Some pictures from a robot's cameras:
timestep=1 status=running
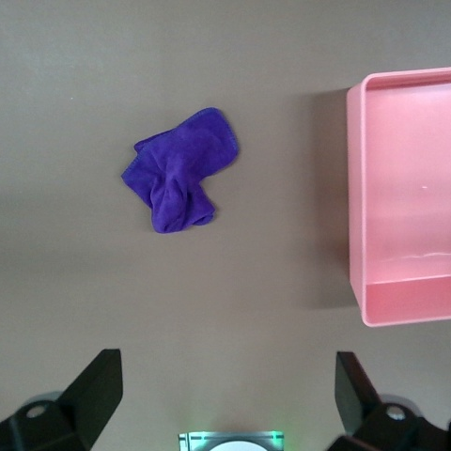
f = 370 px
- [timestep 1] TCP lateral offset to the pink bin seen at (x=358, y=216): 146mm to the right.
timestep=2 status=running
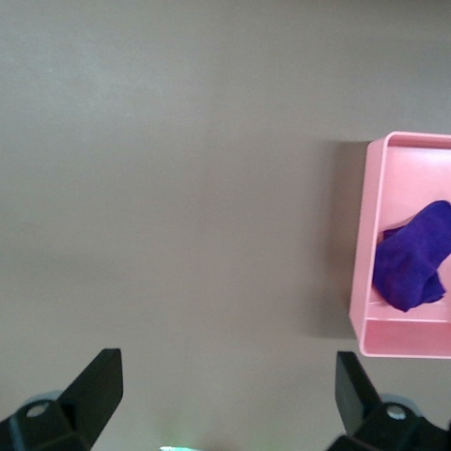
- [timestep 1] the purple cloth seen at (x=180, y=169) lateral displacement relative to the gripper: 86mm to the left.
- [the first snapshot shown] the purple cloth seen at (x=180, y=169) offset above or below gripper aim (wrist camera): 98mm up.
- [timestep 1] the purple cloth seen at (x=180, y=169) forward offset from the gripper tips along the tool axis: 327mm.
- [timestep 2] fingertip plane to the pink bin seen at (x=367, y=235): 370mm.
